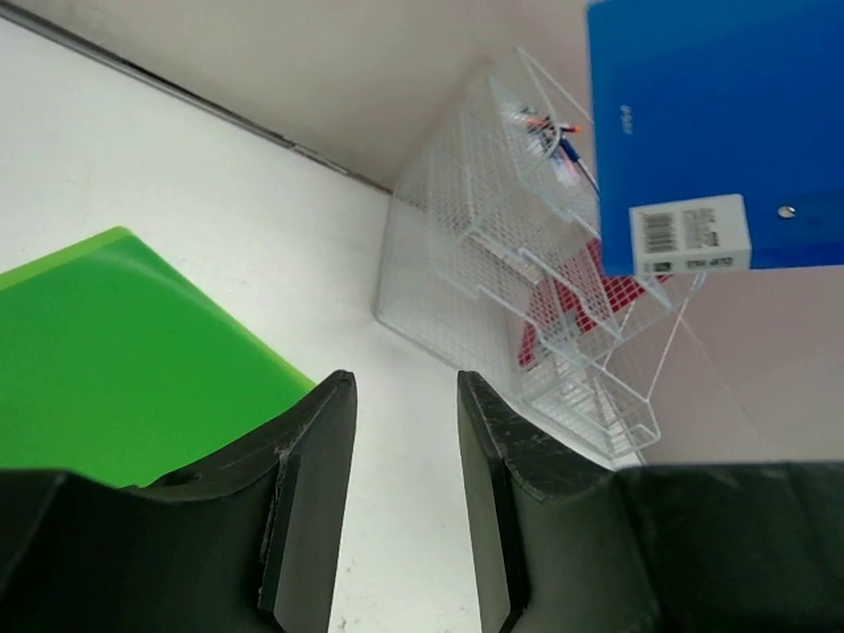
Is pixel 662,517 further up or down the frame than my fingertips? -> Down
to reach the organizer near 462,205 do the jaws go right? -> Yes
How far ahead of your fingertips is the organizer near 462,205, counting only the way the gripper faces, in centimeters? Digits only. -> 32.8
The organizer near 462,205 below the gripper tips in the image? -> No
